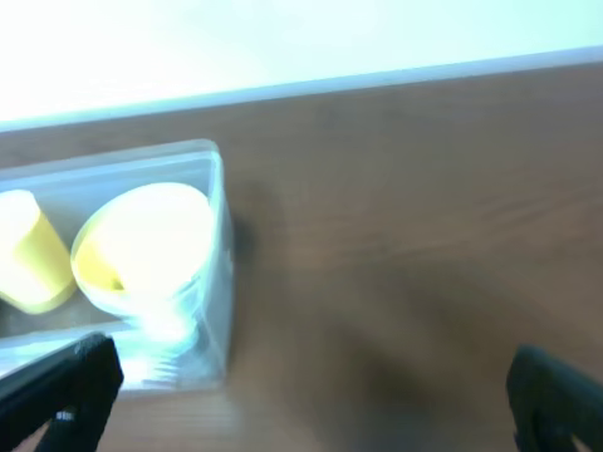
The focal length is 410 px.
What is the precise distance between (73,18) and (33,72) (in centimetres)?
11.5

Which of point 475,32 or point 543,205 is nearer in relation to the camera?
point 543,205

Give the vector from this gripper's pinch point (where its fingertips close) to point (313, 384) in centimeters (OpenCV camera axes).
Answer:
(0.8, 8.2, 20.3)

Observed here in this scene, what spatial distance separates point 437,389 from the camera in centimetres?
28.2

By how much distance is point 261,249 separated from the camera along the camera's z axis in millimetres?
398

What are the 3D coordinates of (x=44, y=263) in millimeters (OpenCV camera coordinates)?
(-224, 32, 357)

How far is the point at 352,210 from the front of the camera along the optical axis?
1.372 ft

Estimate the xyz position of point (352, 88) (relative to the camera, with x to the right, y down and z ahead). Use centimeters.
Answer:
(7.5, -20.1, 59.5)

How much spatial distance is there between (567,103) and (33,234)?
0.60 meters

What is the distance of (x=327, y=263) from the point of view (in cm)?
37.5

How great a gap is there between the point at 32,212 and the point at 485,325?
1.264ft

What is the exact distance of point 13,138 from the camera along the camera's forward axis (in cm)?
62.9

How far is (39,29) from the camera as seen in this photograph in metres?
0.55

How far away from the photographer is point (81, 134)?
60.7cm

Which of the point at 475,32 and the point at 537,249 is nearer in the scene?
the point at 537,249

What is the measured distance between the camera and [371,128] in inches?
20.31

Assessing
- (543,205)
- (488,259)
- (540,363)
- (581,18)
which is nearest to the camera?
(540,363)

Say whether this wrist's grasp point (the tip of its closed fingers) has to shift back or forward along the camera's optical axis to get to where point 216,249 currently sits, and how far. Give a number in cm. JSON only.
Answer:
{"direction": "forward", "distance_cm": 20.8}

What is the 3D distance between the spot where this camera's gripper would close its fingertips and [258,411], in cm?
22.1

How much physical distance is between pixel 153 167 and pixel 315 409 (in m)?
0.25

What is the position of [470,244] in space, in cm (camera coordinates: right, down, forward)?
(15.3, 1.7, 36.7)

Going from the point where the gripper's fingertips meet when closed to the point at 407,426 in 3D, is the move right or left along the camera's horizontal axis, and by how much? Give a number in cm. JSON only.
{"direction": "right", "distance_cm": 6.9}

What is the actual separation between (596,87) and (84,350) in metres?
0.64

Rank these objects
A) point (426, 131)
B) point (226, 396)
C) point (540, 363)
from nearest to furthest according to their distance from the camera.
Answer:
point (540, 363) < point (226, 396) < point (426, 131)

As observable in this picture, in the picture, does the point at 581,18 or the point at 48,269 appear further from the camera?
the point at 581,18

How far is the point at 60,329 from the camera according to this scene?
365 millimetres

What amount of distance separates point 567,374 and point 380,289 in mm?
274
